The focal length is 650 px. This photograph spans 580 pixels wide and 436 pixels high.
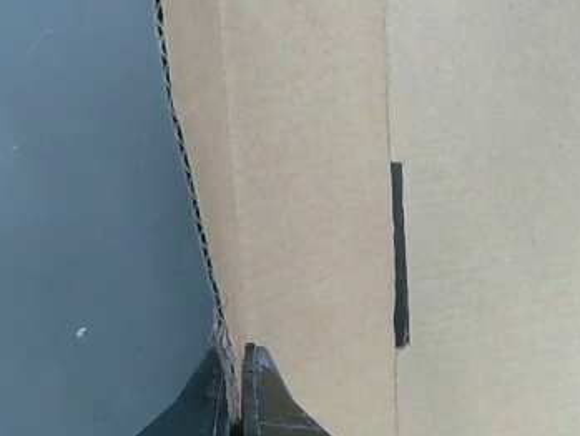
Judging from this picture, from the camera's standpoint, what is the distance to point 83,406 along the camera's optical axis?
21.8cm

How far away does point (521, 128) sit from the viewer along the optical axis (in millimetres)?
202

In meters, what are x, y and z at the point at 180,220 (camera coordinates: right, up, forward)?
(-0.042, -0.001, 0.249)

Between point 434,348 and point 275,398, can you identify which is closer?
point 275,398

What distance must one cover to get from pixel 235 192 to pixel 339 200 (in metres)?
0.035

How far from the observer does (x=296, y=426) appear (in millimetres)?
96

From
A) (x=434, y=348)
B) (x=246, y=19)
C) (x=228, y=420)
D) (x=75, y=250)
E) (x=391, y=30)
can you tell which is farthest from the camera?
(x=75, y=250)

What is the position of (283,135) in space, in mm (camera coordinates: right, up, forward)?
(-2, 21, 169)

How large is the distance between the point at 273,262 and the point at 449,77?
0.075 m

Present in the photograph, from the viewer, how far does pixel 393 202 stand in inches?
7.63

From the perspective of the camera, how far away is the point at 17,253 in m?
0.233

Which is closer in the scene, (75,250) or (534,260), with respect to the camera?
(534,260)

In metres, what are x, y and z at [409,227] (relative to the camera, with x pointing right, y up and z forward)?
(0.035, -0.003, 0.198)

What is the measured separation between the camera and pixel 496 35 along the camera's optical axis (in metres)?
0.195

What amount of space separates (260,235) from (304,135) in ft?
0.095

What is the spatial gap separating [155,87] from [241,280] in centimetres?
13.2

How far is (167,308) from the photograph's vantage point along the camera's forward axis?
9.28 inches

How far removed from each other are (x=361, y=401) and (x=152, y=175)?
0.119 meters

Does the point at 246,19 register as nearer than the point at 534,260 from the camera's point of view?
Yes

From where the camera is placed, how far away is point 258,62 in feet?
0.532

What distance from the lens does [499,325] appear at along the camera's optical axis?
8.36 inches

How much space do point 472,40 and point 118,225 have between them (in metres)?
0.137

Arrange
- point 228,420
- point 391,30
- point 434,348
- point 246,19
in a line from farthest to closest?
1. point 434,348
2. point 391,30
3. point 246,19
4. point 228,420
